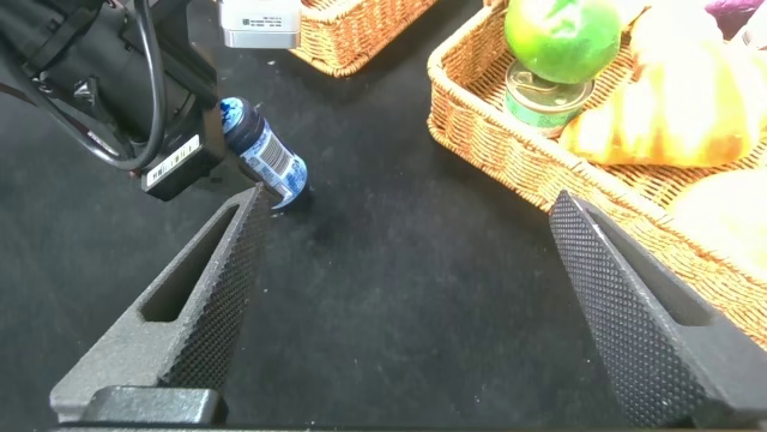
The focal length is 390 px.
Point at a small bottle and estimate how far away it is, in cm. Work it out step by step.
Location: (254, 143)
Edges: (225, 100), (298, 197)
Span in the image = √((298 - 225)² + (197 - 100)²) = 121 px
Actual span ≈ 8.4 cm
Depth = focal length · actual span / span in the image = 390 · 8.4 / 121 = 27.1 cm
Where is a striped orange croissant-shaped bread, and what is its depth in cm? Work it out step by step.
Location: (683, 119)
Edges: (663, 61), (663, 163)
Span in the image = 163 - 61 = 102 px
Actual span ≈ 6.8 cm
Depth = focal length · actual span / span in the image = 390 · 6.8 / 102 = 26.0 cm
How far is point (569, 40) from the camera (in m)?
0.25
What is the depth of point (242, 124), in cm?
24.9
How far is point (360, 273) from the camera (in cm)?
29.2
